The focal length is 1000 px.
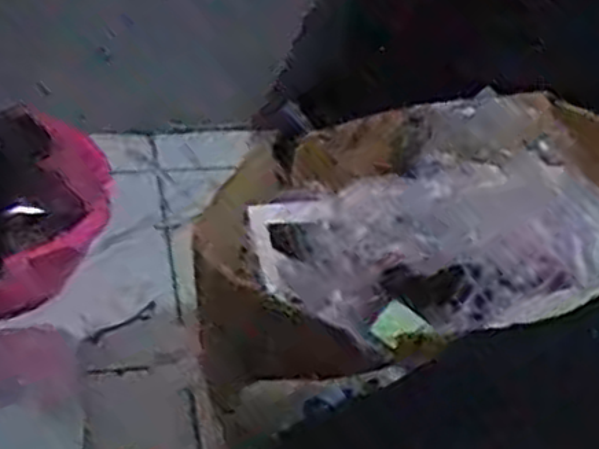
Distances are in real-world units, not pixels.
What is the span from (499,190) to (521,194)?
1.5 cm

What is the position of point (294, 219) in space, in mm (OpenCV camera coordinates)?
(-4, -4, 717)

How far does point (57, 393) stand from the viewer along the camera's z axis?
889 mm

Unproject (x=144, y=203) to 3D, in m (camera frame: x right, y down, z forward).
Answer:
(-0.162, -0.022, 1.039)

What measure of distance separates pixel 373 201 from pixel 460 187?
60mm

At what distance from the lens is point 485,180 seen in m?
0.694

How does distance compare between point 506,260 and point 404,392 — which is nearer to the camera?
point 404,392

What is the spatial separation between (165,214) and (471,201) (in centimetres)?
44.6

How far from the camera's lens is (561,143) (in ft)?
2.503

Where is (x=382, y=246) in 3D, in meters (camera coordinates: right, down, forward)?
(0.056, 0.015, 0.684)

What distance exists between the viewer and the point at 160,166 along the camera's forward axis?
1.087 meters

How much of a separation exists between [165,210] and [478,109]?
38.5 centimetres

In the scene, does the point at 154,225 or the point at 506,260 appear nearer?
the point at 506,260

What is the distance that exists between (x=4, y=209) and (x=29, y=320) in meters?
0.127

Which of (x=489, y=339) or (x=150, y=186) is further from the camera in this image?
(x=150, y=186)

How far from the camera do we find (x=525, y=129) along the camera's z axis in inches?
30.41

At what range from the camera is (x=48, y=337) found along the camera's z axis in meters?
0.894

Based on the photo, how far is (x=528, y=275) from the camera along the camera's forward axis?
658 mm

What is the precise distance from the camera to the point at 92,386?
2.957ft

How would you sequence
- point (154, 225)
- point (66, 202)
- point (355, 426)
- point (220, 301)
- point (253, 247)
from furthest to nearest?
point (154, 225) > point (66, 202) > point (253, 247) > point (220, 301) > point (355, 426)

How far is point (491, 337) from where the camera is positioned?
1.572 feet

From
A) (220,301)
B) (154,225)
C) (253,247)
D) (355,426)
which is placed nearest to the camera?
(355,426)

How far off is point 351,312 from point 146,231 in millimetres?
425
